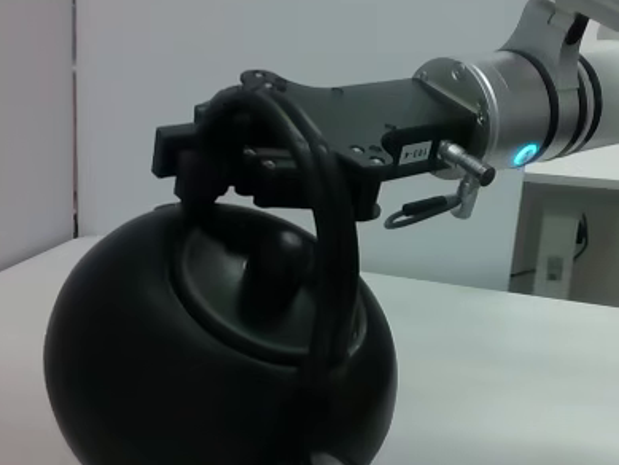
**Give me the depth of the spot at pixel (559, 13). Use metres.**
0.403 m

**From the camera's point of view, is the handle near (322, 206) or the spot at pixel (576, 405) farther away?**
The spot at pixel (576, 405)

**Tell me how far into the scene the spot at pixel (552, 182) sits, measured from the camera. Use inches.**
66.1 in

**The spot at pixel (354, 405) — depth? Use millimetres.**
321 mm

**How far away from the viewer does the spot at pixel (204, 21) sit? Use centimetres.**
83.2 cm

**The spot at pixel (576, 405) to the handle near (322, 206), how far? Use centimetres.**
34.9 cm

